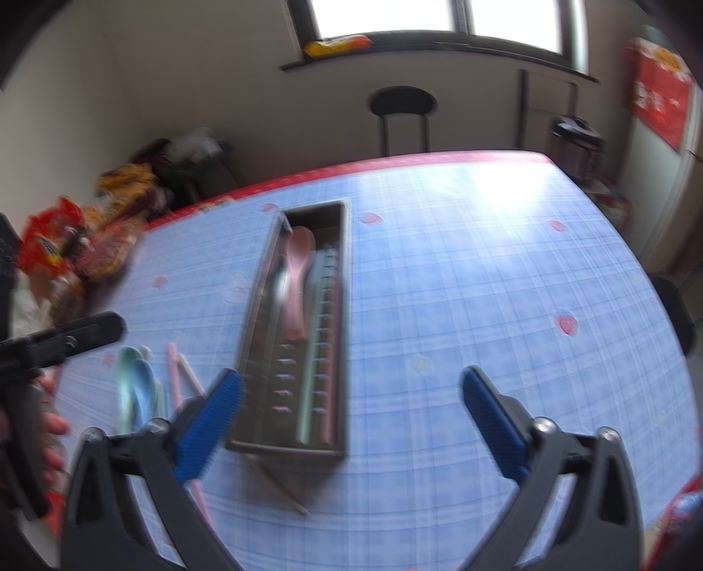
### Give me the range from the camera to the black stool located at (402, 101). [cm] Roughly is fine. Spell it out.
seventy-nine centimetres

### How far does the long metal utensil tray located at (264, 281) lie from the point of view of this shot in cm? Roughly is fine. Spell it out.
twenty-seven centimetres

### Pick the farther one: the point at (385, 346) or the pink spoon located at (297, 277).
the pink spoon located at (297, 277)

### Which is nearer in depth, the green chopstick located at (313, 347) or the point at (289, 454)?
the point at (289, 454)

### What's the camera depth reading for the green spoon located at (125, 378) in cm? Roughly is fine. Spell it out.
twenty-four centimetres

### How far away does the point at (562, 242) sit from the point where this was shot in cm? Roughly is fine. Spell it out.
twenty-seven centimetres

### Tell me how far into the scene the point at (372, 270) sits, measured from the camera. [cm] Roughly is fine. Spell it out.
thirty centimetres

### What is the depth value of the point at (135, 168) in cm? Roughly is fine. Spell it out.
seventy-three centimetres

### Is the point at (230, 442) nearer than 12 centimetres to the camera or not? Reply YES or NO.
NO

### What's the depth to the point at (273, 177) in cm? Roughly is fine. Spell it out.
one hundred nineteen centimetres

